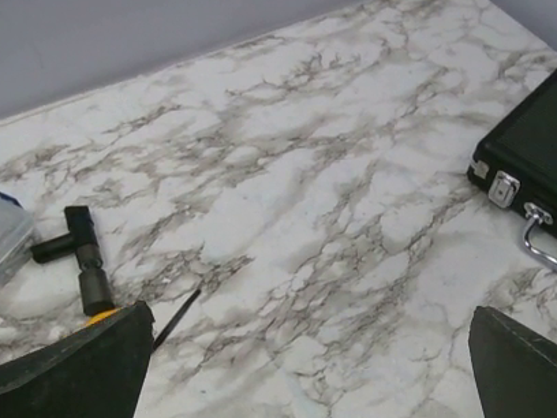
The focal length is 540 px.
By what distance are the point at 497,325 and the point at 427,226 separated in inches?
18.81

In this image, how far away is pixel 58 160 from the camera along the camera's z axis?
658 mm

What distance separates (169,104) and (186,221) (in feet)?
0.630

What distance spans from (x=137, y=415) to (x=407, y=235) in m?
0.325

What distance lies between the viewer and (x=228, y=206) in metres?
0.608

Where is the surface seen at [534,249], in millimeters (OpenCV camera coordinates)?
(277, 43, 553)

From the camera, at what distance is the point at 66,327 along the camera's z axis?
20.61 inches

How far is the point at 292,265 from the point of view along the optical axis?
0.558 meters

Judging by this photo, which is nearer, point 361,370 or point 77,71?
point 361,370

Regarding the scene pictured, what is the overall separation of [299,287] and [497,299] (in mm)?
204

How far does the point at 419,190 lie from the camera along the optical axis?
0.615 metres

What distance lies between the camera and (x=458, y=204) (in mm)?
602

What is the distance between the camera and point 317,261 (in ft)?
1.839

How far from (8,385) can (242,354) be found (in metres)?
0.421

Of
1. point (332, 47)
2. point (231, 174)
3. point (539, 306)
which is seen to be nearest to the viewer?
point (539, 306)

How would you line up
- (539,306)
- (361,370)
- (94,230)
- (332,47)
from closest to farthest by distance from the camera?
(361,370), (539,306), (94,230), (332,47)

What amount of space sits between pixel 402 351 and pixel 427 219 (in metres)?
0.165

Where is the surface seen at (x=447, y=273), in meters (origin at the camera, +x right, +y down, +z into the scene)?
(0.177, 0.068, 0.545)

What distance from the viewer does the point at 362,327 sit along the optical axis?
0.511 metres

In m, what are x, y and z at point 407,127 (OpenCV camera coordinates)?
(0.165, -0.103, 0.679)

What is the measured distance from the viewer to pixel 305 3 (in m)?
0.810

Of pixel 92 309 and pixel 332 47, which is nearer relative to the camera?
pixel 92 309

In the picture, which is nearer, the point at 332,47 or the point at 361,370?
the point at 361,370
